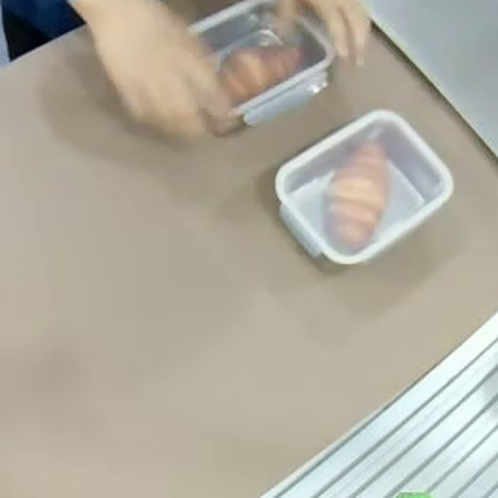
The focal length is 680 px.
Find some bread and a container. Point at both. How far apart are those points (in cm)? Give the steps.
Bread: pixel (359, 187), depth ≈ 73.7 cm
Container: pixel (421, 185), depth ≈ 77.5 cm
Offset in the image plane ≈ 8.8 cm
Depth offset = 77.5 - 73.7 = 3.8 cm
Distance = sqrt(offset in the image plane^2 + depth offset^2) = sqrt(8.8^2 + 3.8^2) = 9.6 cm
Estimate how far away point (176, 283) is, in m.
0.734
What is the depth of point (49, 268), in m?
0.726
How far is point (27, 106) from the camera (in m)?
0.782
